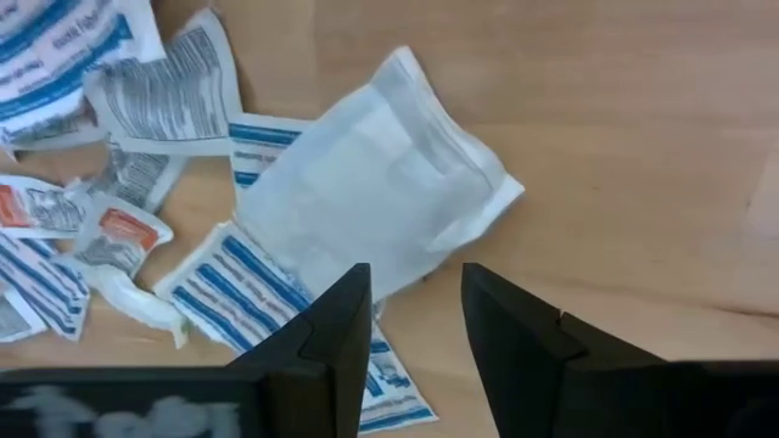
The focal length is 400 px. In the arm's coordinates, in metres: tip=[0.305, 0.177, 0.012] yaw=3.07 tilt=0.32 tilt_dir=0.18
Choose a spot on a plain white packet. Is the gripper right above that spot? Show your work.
Plain white packet: at (366, 196)
Where the gripper would land: (437, 257)
Error right in the picture ≈ -0.022 m
Error up in the picture ≈ 0.017 m
Picture right, in the arm's axes = (cos(yaw), sin(yaw)) = (cos(3.07), sin(3.07)) = (-0.997, 0.072)
Picture up, in the arm's axes = (-sin(yaw), cos(yaw)) = (-0.072, -0.997)
Move = error right · picture right + error up · picture up = -0.022 · (-0.997, 0.072) + 0.017 · (-0.072, -0.997) = (0.021, -0.019) m
Goal = tip + move = (0.305, 0.177) + (0.021, -0.019) = (0.326, 0.158) m
Length of the move = √(0.021² + (-0.019)²) = 0.028 m
Lined up (within 0.02 m)? 0.028 ≥ 0.02, so no
